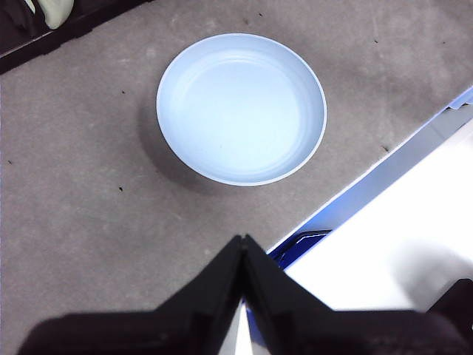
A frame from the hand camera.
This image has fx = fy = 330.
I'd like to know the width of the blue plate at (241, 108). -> Somewhere near 20.0 centimeters.
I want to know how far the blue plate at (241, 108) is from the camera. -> Depth: 41.5 centimeters.
